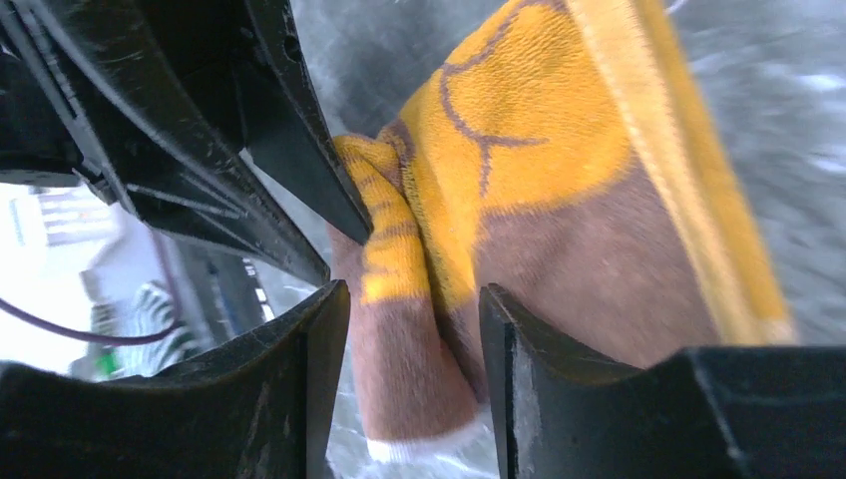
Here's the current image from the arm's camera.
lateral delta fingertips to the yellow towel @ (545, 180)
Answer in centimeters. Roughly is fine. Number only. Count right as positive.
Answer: 4
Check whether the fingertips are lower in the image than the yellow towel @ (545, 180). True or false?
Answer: true
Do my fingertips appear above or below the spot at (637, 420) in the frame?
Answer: above
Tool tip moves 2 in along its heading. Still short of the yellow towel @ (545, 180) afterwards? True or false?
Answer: false
